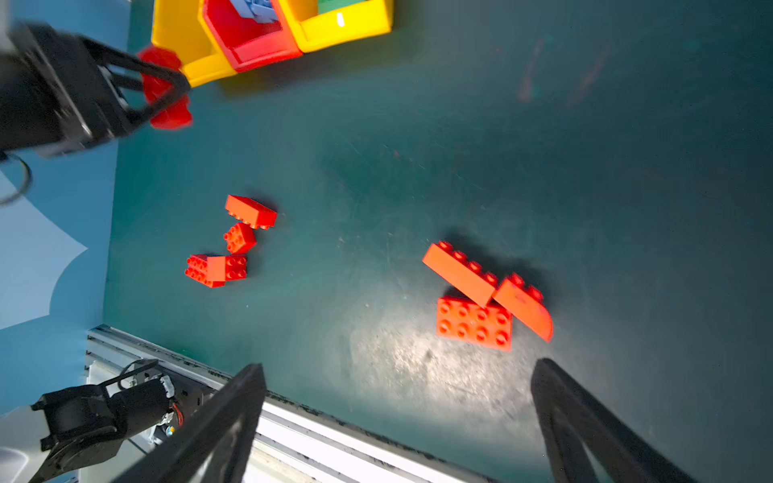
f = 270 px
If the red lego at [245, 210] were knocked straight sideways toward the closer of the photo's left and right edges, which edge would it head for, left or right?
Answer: left
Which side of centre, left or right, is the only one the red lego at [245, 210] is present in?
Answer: left
